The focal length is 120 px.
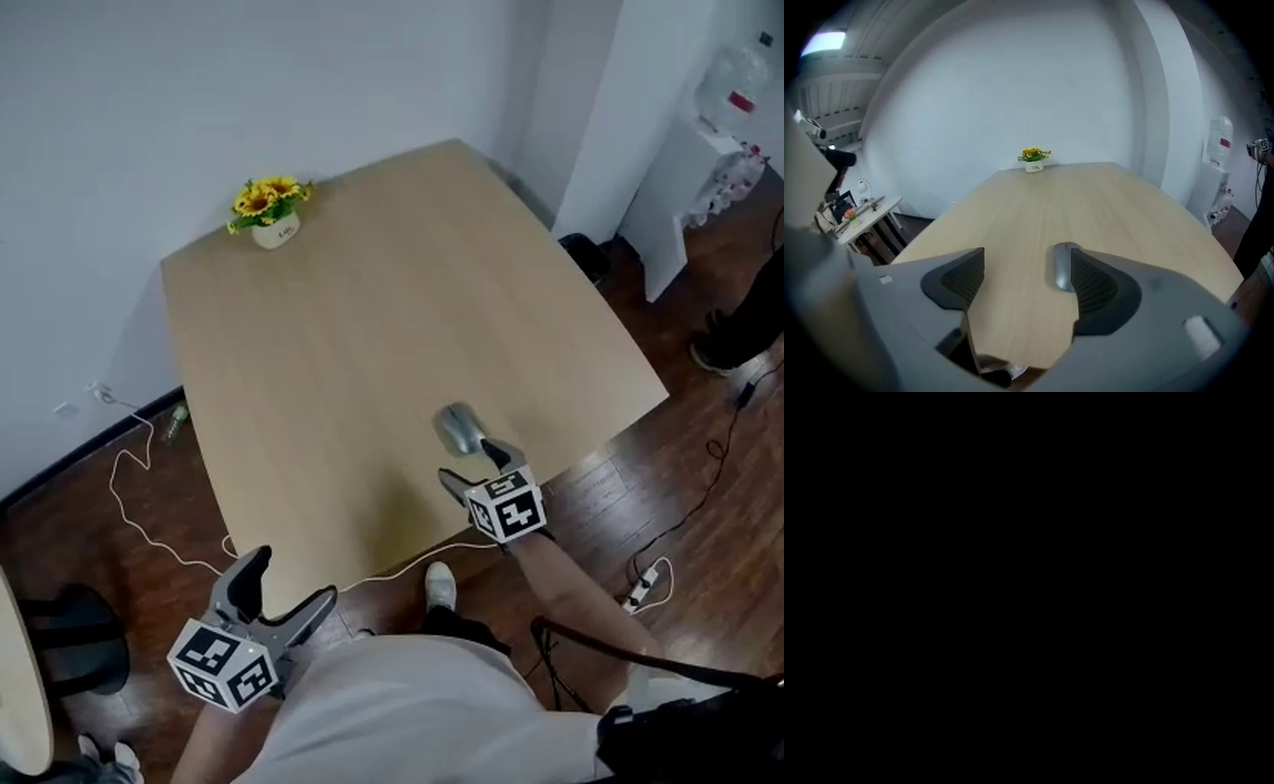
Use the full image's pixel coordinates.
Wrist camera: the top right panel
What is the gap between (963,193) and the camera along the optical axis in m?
1.195

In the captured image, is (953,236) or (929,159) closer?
(953,236)

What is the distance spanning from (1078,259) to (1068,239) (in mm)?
217

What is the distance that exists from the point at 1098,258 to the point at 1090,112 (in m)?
1.004

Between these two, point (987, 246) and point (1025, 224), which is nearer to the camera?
point (987, 246)

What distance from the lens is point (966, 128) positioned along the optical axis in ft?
2.854

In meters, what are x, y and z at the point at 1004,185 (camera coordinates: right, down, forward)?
(-0.146, -0.053, 0.664)

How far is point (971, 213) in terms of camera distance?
1.416 feet

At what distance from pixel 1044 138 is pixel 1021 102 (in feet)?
1.068

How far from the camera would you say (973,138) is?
0.902 m

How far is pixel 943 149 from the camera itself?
976 millimetres

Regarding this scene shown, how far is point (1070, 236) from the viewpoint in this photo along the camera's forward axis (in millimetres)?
279

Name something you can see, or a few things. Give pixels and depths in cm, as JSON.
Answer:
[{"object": "white pot", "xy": [1034, 168], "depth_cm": 78.8}]

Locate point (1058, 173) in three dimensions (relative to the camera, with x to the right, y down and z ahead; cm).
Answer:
(18.5, -13.4, 73.0)

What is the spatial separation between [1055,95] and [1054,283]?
3.390 ft

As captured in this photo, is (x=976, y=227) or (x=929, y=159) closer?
(x=976, y=227)

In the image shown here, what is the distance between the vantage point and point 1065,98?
2.248 ft

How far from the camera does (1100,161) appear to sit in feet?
2.815
